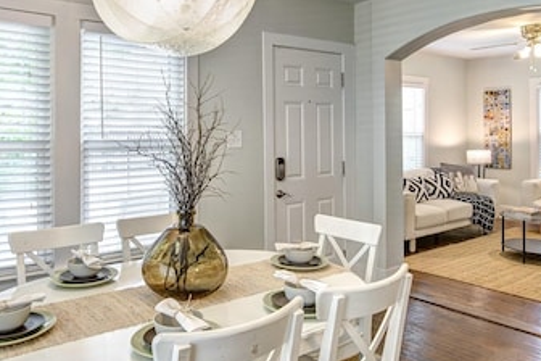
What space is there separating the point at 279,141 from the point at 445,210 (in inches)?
116

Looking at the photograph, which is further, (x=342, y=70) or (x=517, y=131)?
(x=517, y=131)

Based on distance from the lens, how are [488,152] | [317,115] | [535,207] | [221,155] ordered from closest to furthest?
1. [221,155]
2. [317,115]
3. [535,207]
4. [488,152]

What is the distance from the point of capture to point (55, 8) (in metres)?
2.77

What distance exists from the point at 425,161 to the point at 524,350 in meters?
4.59

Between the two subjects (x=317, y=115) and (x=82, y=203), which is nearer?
(x=82, y=203)

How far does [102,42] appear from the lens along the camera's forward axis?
301 cm

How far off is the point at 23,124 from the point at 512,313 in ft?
12.0

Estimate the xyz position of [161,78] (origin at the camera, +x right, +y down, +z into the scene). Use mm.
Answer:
(-752, -712, 3288)

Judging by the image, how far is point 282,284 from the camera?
2.17m

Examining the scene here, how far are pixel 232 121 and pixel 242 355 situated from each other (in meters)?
2.64

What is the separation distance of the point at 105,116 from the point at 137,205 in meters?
0.63

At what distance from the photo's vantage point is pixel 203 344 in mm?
1142

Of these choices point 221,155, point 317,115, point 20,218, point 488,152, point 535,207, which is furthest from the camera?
point 488,152

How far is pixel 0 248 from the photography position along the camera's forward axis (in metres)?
2.72

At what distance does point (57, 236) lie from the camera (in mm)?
2424

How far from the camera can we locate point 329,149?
441cm

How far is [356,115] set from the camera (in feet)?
15.0

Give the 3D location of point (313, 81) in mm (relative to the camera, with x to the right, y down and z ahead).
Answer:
(372, -879, 4221)

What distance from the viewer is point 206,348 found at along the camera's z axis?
115 centimetres

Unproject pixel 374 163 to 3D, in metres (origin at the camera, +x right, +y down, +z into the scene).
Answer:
(0.95, -0.17, 4.49)

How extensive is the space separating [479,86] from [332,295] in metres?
7.57
